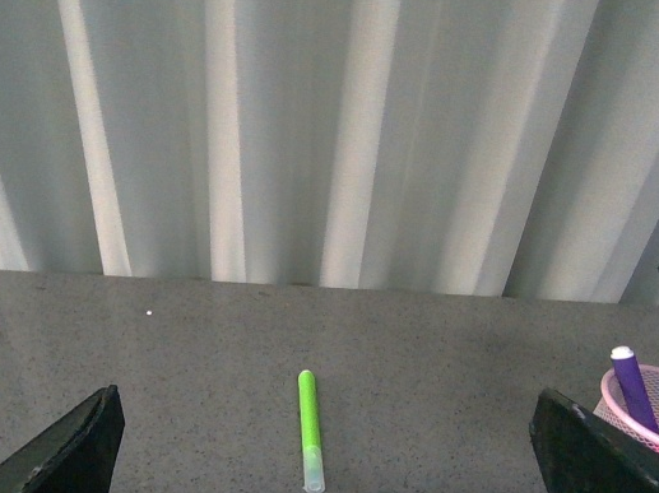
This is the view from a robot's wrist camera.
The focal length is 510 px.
Relative to the gripper, the purple pen is on the right.
In the pointing direction, the distance still to close between the jaws and the purple pen is 8.9 inches.
